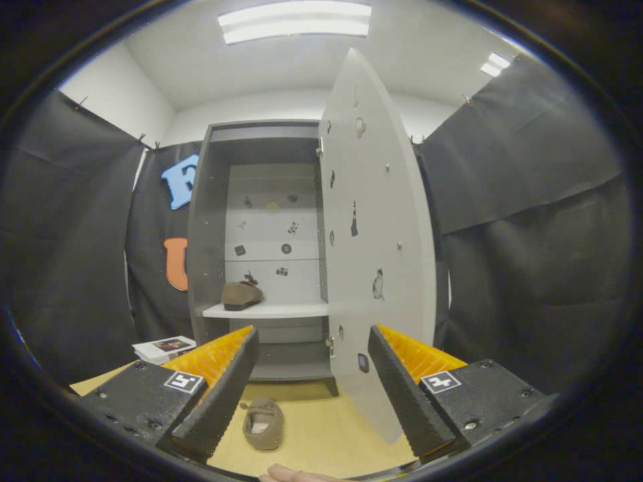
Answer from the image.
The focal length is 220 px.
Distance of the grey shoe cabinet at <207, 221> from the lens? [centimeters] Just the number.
61.3

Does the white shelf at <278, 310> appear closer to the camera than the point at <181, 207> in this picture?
Yes.

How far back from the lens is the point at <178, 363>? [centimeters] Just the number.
7.3

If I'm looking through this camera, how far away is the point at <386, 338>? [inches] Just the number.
4.8

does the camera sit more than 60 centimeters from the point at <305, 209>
Yes.

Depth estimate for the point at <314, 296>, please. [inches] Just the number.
31.6

